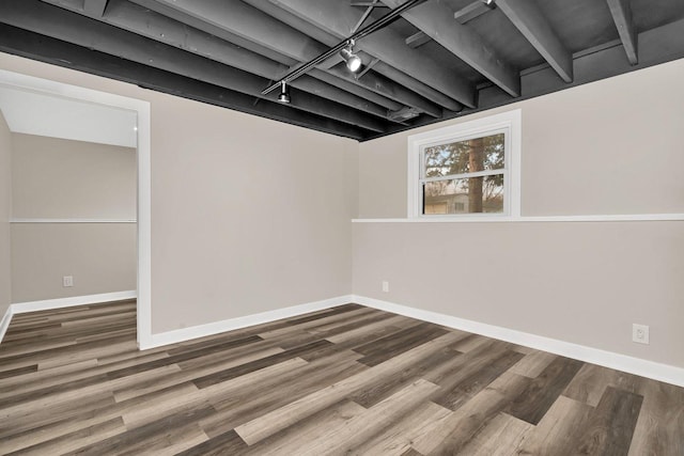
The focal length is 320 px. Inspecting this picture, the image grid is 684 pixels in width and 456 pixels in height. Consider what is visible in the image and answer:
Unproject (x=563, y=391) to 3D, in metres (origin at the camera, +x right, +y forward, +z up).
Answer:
(1.50, 2.17, -1.11)

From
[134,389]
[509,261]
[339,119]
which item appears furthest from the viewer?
[339,119]

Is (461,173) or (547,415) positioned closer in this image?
(547,415)

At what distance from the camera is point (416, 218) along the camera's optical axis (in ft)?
13.1

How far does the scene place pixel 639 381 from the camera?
90.4 inches

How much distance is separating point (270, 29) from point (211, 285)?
240cm

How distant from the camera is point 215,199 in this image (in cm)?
332

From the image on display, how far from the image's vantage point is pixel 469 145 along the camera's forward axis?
3.58 meters

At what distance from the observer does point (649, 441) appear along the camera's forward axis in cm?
167

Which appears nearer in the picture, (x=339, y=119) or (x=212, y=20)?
(x=212, y=20)

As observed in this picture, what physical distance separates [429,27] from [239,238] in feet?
8.60

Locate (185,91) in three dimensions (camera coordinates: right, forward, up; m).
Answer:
(-1.49, 3.04, 1.30)

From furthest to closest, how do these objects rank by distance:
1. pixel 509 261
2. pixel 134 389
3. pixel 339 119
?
pixel 339 119, pixel 509 261, pixel 134 389

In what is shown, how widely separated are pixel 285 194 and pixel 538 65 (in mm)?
2868

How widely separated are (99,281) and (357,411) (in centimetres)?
460

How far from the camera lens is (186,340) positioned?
3.12 meters

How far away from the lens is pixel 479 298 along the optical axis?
10.9 ft

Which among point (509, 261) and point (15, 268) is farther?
point (15, 268)

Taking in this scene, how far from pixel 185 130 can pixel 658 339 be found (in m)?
4.29

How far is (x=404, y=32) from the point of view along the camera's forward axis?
2.51 metres

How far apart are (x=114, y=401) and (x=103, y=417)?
0.59 feet

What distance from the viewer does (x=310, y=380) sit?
233cm

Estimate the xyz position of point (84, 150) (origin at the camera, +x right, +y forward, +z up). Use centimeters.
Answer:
(-382, 476, 116)
